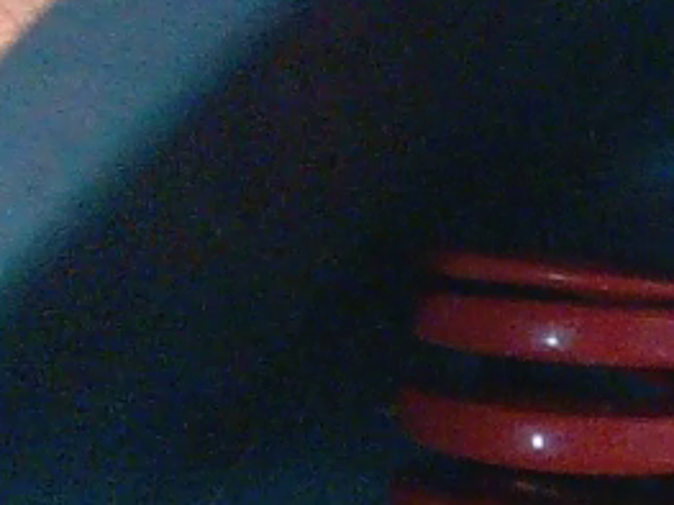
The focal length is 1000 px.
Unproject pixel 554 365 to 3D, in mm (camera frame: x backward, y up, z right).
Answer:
(-71, -8, 16)

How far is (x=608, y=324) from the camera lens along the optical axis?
6.7 centimetres

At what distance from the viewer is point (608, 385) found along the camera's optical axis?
7.1 centimetres

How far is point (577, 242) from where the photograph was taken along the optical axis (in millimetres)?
90

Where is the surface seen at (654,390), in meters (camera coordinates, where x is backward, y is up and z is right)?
(-0.071, -0.010, 0.023)

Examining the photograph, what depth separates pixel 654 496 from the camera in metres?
0.071

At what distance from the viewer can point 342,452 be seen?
0.094 m

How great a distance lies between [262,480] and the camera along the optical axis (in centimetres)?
9.5

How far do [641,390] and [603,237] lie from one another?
0.88 inches

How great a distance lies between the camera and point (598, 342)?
0.067 m

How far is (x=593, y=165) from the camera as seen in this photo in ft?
0.282

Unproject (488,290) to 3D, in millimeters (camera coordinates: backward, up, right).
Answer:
(-74, -3, 11)

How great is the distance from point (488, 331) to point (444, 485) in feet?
0.043

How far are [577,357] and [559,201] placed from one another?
2.5 cm

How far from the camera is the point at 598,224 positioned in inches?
3.52
